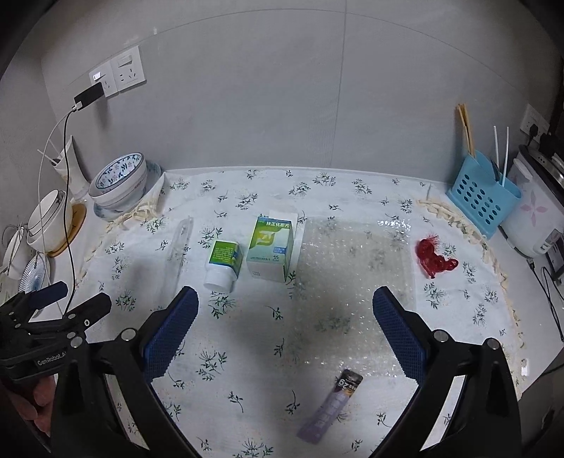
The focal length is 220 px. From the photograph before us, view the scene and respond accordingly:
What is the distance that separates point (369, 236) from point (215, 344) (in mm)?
284

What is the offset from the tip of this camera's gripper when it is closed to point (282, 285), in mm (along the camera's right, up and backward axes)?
(-7, -41, -162)

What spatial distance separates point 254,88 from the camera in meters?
0.332

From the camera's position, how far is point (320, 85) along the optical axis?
1.054 feet

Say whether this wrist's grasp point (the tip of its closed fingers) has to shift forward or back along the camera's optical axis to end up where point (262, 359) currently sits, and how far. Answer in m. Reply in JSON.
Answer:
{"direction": "forward", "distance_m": 0.098}

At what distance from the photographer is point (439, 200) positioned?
38.4cm

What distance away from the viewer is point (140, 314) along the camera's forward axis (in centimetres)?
25.2

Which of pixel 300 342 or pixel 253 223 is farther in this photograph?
pixel 253 223

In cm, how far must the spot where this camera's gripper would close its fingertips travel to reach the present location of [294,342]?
15.1

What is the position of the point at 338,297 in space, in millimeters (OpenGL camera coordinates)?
(69, -92, -278)

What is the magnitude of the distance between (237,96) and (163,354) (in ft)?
1.340

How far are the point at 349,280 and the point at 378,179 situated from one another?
0.853ft

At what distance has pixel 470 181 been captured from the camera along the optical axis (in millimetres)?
335

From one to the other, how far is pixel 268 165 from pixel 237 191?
98 mm

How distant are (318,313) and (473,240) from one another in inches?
14.08

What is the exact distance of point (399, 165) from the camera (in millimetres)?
435

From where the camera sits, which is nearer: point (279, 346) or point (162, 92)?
point (279, 346)

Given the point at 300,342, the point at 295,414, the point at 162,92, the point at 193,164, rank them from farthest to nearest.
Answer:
1. the point at 193,164
2. the point at 162,92
3. the point at 300,342
4. the point at 295,414

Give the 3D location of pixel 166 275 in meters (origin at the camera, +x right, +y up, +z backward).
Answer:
(-0.188, -0.071, -0.297)

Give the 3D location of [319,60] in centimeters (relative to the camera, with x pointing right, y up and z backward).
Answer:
(5.4, 28.8, -28.5)

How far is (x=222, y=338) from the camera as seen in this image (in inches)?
9.56

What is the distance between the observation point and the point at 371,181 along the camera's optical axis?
0.434 metres

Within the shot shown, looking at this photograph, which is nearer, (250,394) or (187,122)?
(250,394)

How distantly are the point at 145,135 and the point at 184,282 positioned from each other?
0.360 meters

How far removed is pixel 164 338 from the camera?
70mm

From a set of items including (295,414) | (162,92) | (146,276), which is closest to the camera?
(295,414)

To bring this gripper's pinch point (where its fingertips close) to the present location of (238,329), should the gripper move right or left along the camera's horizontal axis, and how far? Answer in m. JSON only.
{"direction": "left", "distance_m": 0.064}
